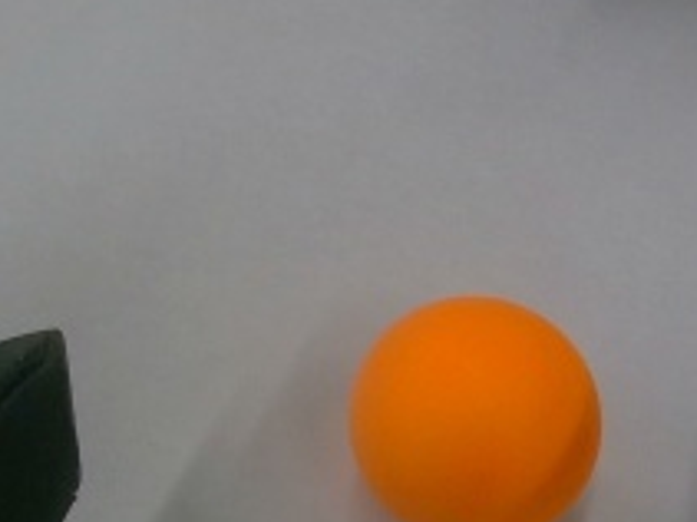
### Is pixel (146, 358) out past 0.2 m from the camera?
no

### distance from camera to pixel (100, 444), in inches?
around 5.1 in

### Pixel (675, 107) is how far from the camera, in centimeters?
around 21.4 cm

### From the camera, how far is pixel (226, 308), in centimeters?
around 15.3 cm

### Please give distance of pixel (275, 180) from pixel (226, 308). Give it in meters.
around 0.041 m

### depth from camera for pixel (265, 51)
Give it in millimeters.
around 213 mm

